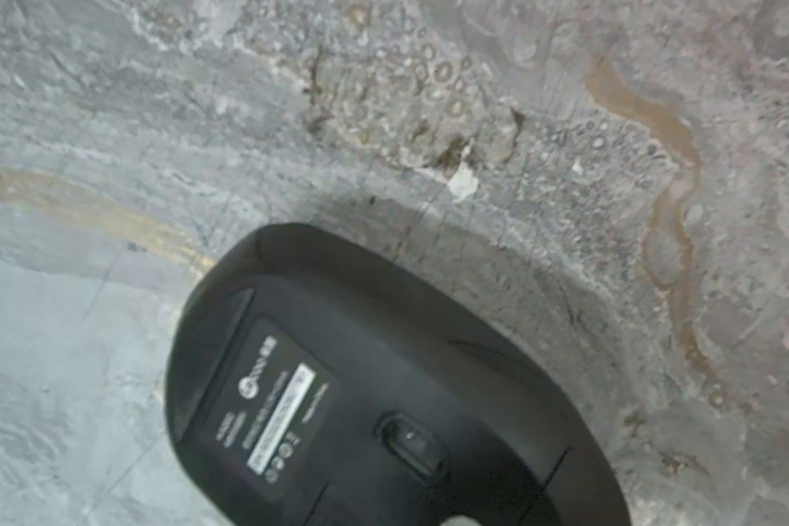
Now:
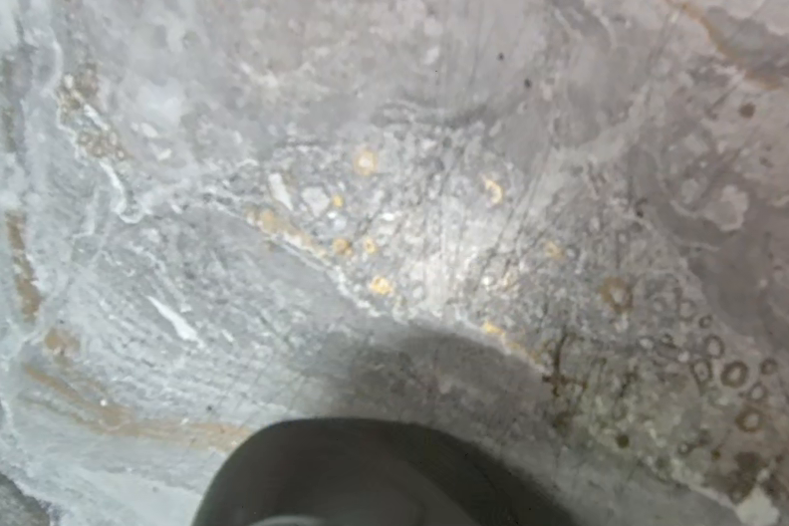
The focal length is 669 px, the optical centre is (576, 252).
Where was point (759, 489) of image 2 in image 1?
[464, 164]
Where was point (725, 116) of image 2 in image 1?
out of view
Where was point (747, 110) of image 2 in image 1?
out of view
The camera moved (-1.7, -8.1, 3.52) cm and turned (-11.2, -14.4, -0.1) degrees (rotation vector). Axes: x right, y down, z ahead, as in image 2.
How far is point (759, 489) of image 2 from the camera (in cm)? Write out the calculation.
Match in image 1: (464, 164)
Lens distortion: small, but non-square pixels can throw off triangulation
Estimated depth ≈ 10.5 cm
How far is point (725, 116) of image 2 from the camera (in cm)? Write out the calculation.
Match in image 1: out of view, so can't triangulate
Estimated depth ≈ 9.1 cm
